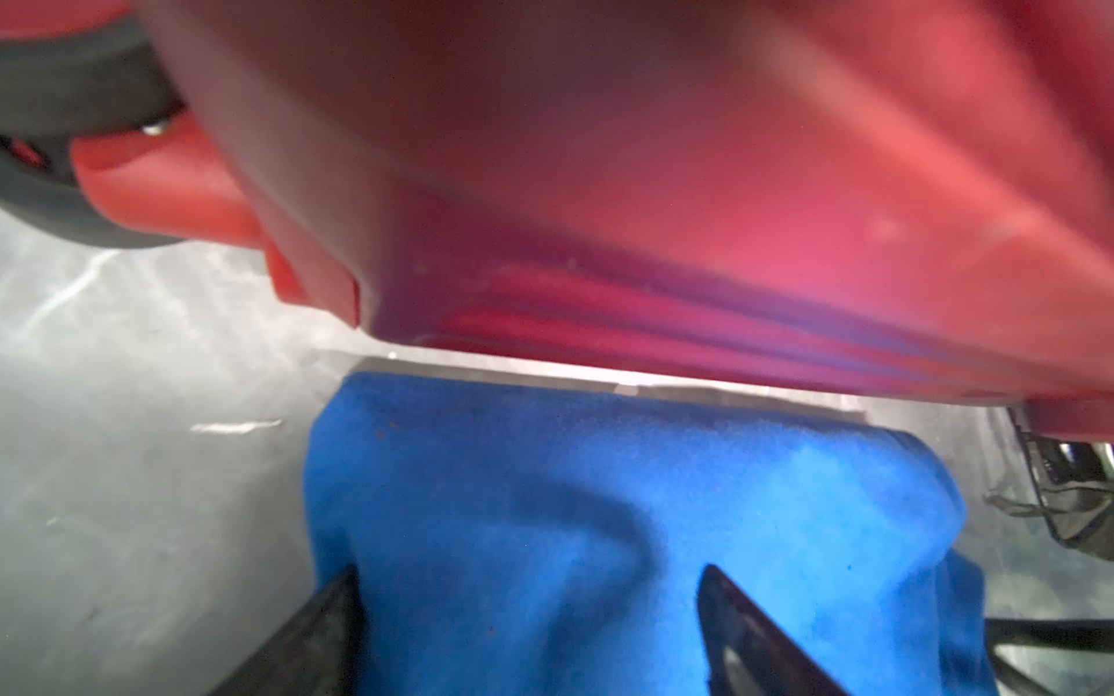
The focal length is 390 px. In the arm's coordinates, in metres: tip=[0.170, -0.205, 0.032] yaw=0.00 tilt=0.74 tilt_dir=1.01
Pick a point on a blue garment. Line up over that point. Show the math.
Blue garment: at (528, 518)
Spot straight below the gripper: (522, 568)
Offset right in the image ≈ 0.002 m
Offset up in the image ≈ 0.011 m
Image right, in the arm's axes = (cos(yaw), sin(yaw)) = (cos(0.00), sin(0.00)) = (1.000, 0.000)
Image up, in the arm's axes = (-sin(yaw), cos(yaw)) = (0.000, 1.000)
Move = offset right × image right + offset up × image up = 0.002 × (1.000, 0.000) + 0.011 × (0.000, 1.000) = (0.002, 0.011) m
Target = tip + move = (0.170, -0.205) + (0.002, 0.011) = (0.172, -0.194) m
Distance to move = √(0.002² + 0.011²) = 0.011 m
Lined up already (within 0.02 m)? 0.011 < 0.02, so yes
